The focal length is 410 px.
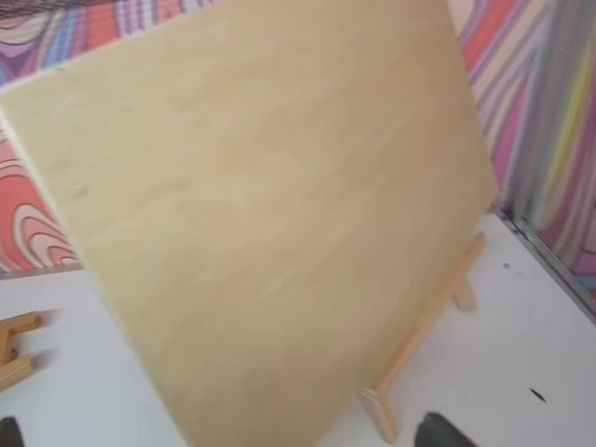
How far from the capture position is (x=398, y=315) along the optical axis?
394mm

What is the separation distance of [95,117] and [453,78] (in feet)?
1.32

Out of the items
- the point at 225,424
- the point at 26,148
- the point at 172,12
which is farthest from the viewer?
the point at 172,12

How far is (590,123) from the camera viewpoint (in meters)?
0.55

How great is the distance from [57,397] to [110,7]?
45.0 cm

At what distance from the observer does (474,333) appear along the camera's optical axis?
0.51 metres

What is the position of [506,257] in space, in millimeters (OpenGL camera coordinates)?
(265, -41, -597)

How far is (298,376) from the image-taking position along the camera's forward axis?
309 mm

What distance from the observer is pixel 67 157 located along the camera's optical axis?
0.627ft

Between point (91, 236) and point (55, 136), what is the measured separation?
5.2 centimetres

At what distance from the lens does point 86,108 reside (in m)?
0.20

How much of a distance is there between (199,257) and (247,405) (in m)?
0.10

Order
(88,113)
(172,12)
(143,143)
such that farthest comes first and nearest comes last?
1. (172,12)
2. (143,143)
3. (88,113)

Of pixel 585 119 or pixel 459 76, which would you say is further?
pixel 585 119

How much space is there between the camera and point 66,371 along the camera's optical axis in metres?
0.47

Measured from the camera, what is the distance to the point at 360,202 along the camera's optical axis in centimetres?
35.6

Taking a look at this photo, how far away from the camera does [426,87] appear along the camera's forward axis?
0.44 meters

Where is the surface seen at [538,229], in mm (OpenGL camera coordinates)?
(343, -6, -676)

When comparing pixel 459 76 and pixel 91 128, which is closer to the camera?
pixel 91 128

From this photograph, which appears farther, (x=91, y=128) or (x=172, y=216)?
(x=172, y=216)

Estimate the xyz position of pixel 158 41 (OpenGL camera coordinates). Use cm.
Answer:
(-8.3, 10.1, -22.5)

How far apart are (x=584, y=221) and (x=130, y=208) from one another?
0.58 m

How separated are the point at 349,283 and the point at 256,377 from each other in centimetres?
10.9
